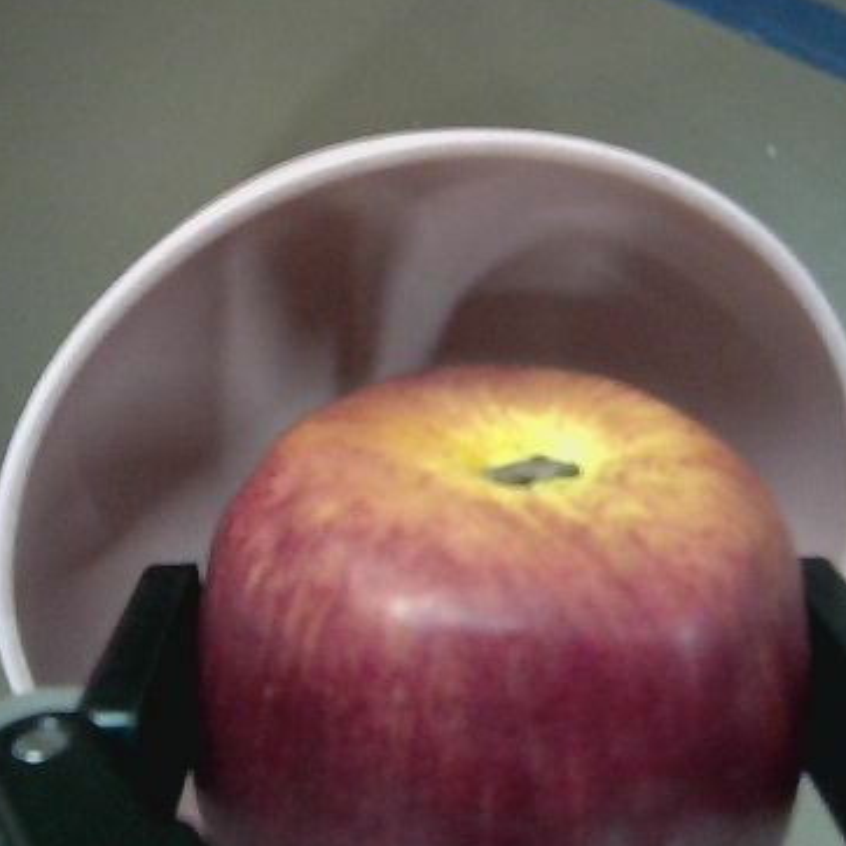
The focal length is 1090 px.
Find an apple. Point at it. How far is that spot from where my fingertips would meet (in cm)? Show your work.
Where the fingertips would meet: at (483, 607), depth ≈ 15.9 cm
Apple: at (503, 615), depth ≈ 11.2 cm
Forward = object depth − fingertip depth = 11.2 − 15.9 = -4.7 cm
Right of the fingertips ≈ -0.1 cm
Down from the fingertips ≈ -1.1 cm
Total distance = √(forward² + right² + down²) = √((-4.7)² + (-0.1)² + (-1.1)²) = 4.8 cm
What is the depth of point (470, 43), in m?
0.175
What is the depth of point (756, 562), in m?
0.125
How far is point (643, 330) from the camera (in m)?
0.196
